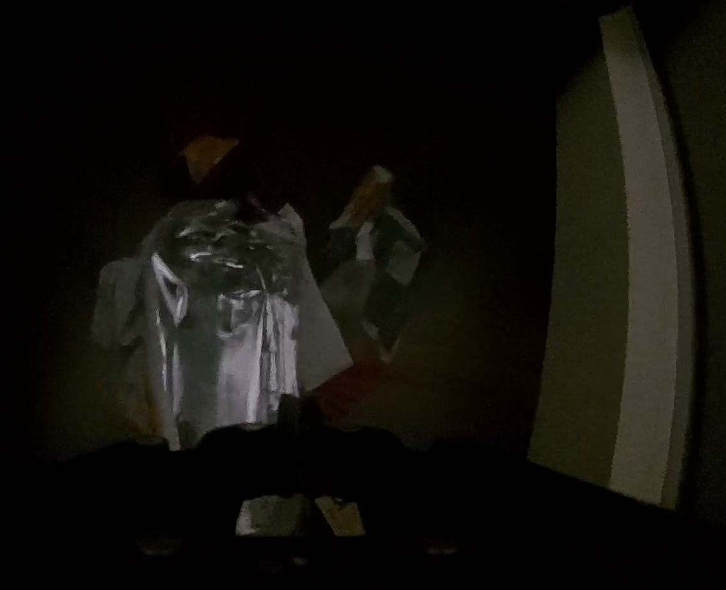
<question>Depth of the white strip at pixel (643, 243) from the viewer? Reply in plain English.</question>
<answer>Close to 25.4 cm.</answer>
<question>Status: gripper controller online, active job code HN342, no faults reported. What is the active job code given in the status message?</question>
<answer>Job code HN342</answer>
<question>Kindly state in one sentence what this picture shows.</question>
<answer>The picture shows a shiny, silvery crumpled item with other crumpled-looking pieces around it, a pale curved strip on the right, and the dark outline of what appears to be a gripper along the bottom.</answer>
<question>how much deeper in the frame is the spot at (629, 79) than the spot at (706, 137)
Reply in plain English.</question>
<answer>The spot at (629, 79) is 5.2 cm farther back.</answer>
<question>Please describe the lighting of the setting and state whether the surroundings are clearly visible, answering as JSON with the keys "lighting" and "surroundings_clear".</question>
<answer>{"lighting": "very dim", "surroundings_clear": false}</answer>
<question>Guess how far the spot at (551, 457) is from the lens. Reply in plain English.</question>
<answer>I'd estimate 27.9 cm.</answer>
